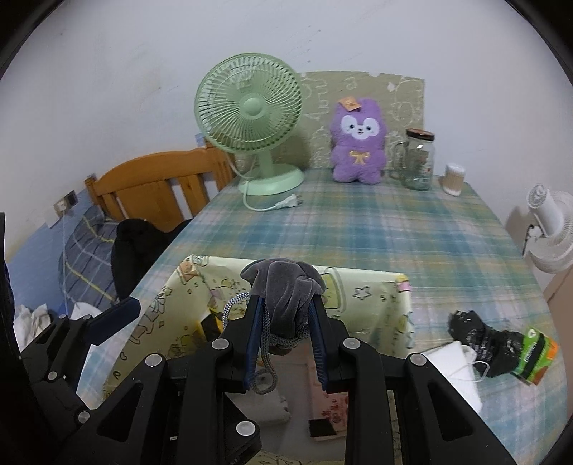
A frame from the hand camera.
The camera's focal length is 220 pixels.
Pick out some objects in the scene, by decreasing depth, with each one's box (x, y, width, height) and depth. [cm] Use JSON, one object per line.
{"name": "wooden chair", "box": [85, 144, 149, 88], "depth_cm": 76.2}
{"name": "white face mask", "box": [340, 115, 40, 26], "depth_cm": 44.2}
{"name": "purple plush toy", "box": [330, 99, 57, 85], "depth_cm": 43.7}
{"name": "glass mason jar", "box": [393, 128, 42, 63], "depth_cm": 42.3}
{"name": "small white-lidded jar", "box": [442, 163, 24, 33], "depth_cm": 40.9}
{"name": "green electric fan", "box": [194, 53, 110, 144], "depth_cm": 33.6}

